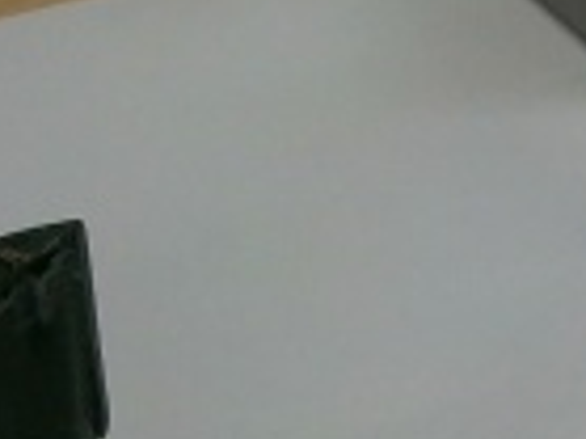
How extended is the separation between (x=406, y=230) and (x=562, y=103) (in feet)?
0.243

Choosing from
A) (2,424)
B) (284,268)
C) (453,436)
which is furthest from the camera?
(284,268)

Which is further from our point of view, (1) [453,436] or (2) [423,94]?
(2) [423,94]

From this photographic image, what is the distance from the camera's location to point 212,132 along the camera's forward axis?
30.6 cm

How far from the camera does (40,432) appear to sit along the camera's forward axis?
80mm

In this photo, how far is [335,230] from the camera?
25.4 centimetres

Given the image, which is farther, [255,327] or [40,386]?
[255,327]

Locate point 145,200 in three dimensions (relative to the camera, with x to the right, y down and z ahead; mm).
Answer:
(-42, -6, 284)

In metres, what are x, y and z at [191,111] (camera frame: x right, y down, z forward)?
(-0.032, -0.036, 0.320)

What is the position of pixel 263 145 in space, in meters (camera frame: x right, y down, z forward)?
(-0.008, -0.023, 0.294)

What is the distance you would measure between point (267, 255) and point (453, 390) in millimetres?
72

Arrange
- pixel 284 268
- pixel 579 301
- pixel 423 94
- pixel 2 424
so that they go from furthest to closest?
pixel 423 94 > pixel 284 268 > pixel 579 301 > pixel 2 424

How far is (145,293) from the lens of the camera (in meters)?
0.250

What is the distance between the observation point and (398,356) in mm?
212

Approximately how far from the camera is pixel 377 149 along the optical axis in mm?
280

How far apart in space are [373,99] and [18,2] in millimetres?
236

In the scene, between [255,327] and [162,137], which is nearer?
[255,327]

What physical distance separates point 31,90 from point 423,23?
145mm

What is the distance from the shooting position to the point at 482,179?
25.7cm

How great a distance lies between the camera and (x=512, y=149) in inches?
10.43

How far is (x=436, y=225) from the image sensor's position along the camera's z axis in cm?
24.6

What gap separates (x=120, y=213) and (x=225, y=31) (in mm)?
112

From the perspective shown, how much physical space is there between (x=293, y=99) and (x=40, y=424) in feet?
0.793
